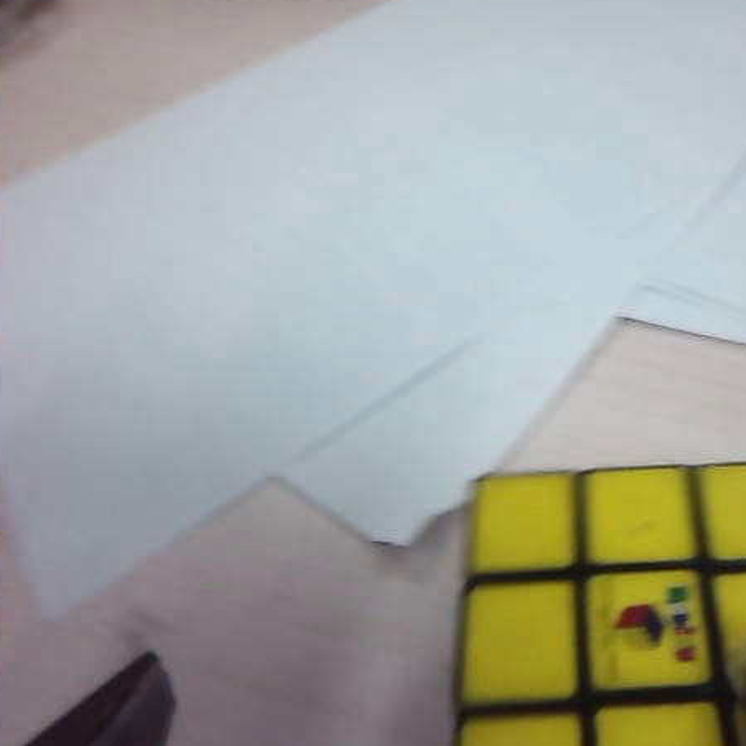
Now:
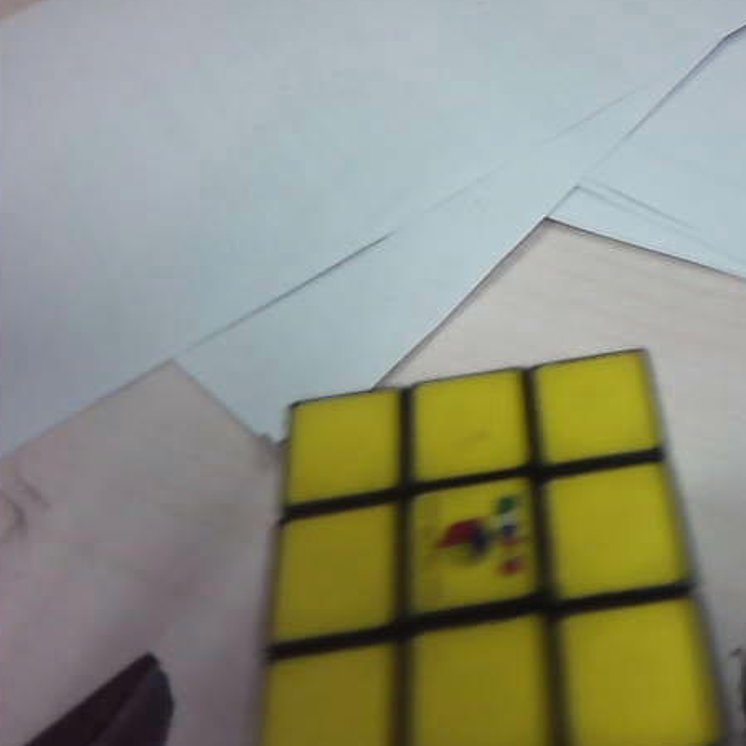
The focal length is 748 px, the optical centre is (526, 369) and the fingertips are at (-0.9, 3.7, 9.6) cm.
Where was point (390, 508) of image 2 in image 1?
[568, 585]
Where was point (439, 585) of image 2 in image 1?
[618, 664]
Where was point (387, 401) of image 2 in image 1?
[562, 484]
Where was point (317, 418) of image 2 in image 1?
[499, 493]
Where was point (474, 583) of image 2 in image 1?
[650, 666]
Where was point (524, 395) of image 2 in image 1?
[690, 491]
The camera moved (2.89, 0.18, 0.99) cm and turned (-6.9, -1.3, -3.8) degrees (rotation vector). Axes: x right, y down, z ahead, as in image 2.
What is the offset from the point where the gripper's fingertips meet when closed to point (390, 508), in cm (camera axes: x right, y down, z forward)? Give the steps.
In image 1: (568, 585)
Lens distortion: small
Corrected for the turn = (568, 585) rotated by (6.9, 1.3, 3.8) degrees = (573, 493)
Shift in x = 573 - 390 = 183 px
Pixels from centre = 573 - 526 = 47 px
Depth = (focal length * move right - pixels from centre * move ahead) / shift = (748 * 2.89 - 47 * 0.99) / 183 = (2161.72 - 46.53) / 183 = 2115.19 / 183 = 11.6 cm
Right of the camera = (x - centre x) * depth / focal length = (390 - 526) * 11.6 / 748 = -2.1 cm
Down from the camera = (y - centre y) * depth / focal length = (508 - 369) * 11.6 / 748 = 2.2 cm
From the fingertips = (right, down, depth) - fingertips = (-2.1, 2.2, 11.6) - (-0.9, 3.7, 9.6) = (-1.2, -1.5, 2.0) cm
Between the fingers? no
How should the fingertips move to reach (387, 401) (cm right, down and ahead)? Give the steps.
In image 1: (562, 484)
Lens distortion: small
Corrected for the turn = (562, 484) rotated by (6.9, 1.3, 3.8) degrees = (574, 396)
Shift in x = 574 - 387 = 187 px
Pixels from centre = 574 - 526 = 48 px
Depth = (focal length * move right - pixels from centre * move ahead) / shift = (748 * 2.89 - 48 * 0.99) / 187 = (2161.72 - 47.52) / 187 = 2114.2 / 187 = 11.3 cm
Right of the camera = (x - centre x) * depth / focal length = (387 - 526) * 11.3 / 748 = -2.1 cm
Down from the camera = (y - centre y) * depth / focal length = (401 - 369) * 11.3 / 748 = 0.5 cm
From the fingertips = (right, down, depth) - fingertips = (-2.1, 0.5, 11.3) - (-0.9, 3.7, 9.6) = (-1.2, -3.2, 1.7) cm
Between the fingers? no
